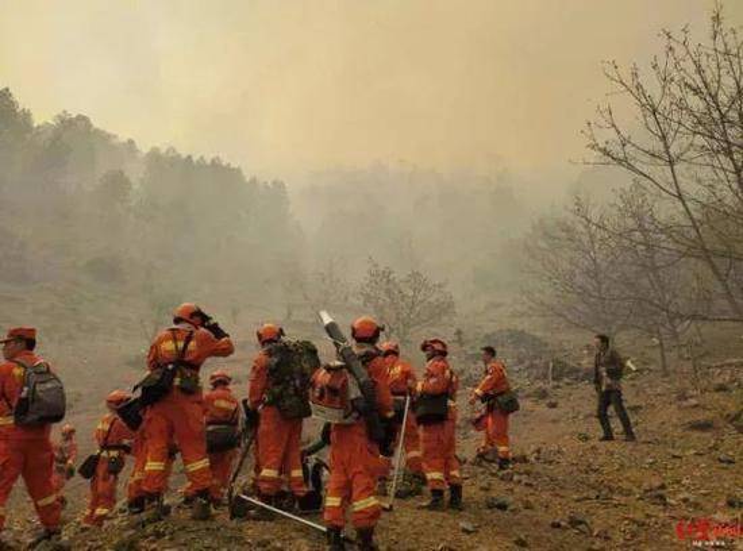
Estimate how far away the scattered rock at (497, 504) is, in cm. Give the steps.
Opposite edges: (485, 501), (510, 505)
True size ≈ 31.7 cm
Size in the image = √((510 − 485)² + (505 − 501)²) = 25 px
Focal length ≈ 590 px
Depth = focal length × true size / size in the image = 590 × 31.7 / 25 = 748.1 cm
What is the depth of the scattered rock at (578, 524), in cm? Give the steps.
Opposite edges: (567, 518), (592, 529)
True size ≈ 32.5 cm
Size in the image = √((592 − 567)² + (529 − 518)²) = 27 px
Depth = focal length × true size / size in the image = 590 × 32.5 / 27 = 710.2 cm
